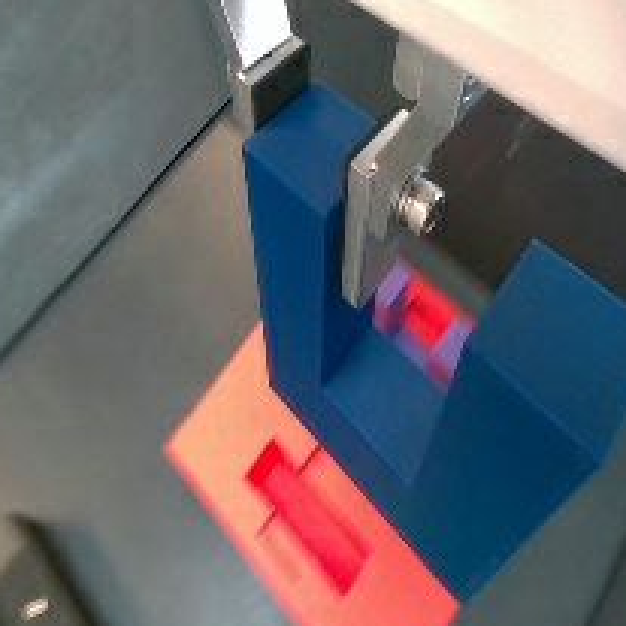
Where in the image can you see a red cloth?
red cloth not found

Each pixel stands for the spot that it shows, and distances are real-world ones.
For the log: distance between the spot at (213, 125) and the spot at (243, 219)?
~0.116 m

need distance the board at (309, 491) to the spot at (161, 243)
~0.271 m

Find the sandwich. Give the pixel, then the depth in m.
no sandwich in view

